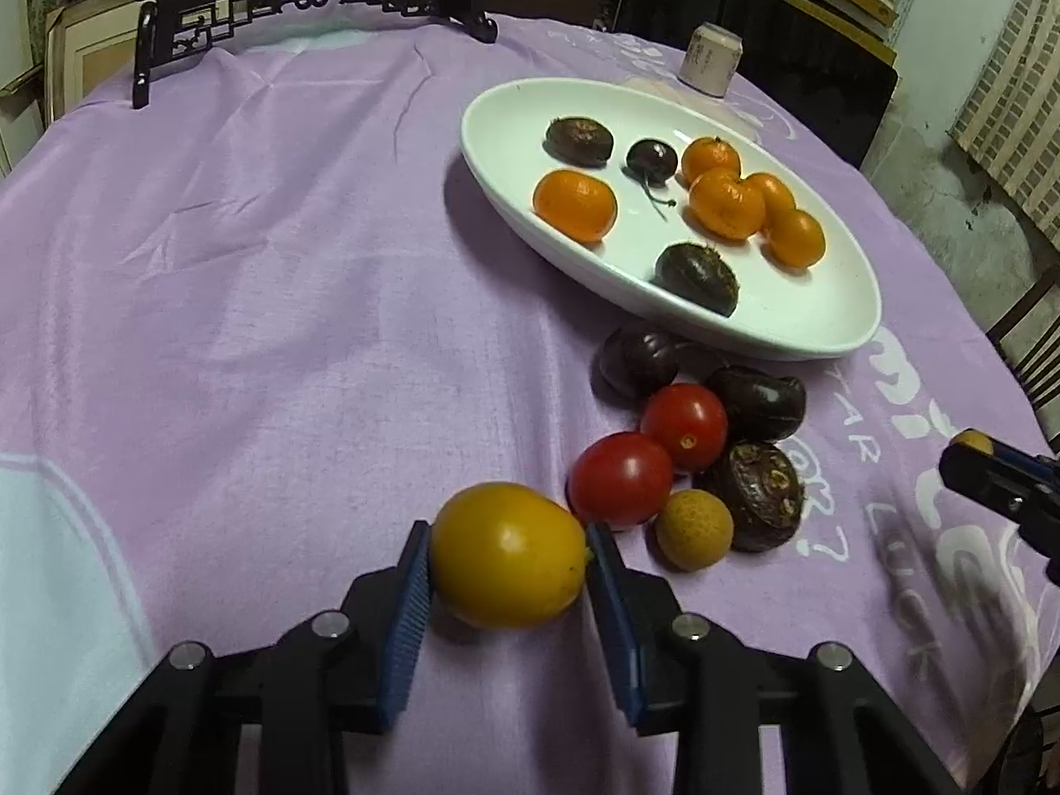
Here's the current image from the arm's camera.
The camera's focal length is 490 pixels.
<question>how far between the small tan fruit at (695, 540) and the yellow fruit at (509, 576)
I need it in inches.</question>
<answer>2.6 inches.</answer>
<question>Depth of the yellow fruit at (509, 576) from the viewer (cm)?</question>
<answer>9.7 centimeters.</answer>
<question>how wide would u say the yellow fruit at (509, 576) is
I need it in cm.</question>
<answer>3.6 centimeters.</answer>
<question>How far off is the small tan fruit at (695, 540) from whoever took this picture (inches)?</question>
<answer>5.3 inches.</answer>
